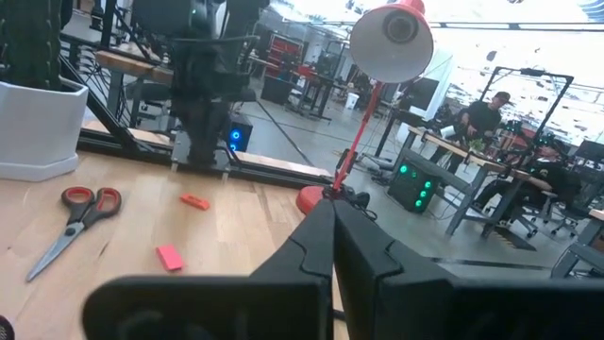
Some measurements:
Estimate how far point [517, 53] lies from point [500, 140] in the physical scene. (Unit: cm)

181

Measure point [528, 135] to point [353, 118], straight line. (Unit: cm)

278

Tell me how far into the scene point [317, 100] sits, measured from the camera. (Unit: cm)

555

How far is point [317, 100] located from point [493, 110]? (Unit: cm)

286

Is it the case that point [496, 110] is closer to the camera than point [353, 118]? True or false?

true

If I'm looking through this camera, how far away is point [517, 53]? (Unit: cm)

435

How far back from the lens is point [493, 110]? (Unit: cm)

353

distance from camera to point [500, 140]? (Unit: cm)

345

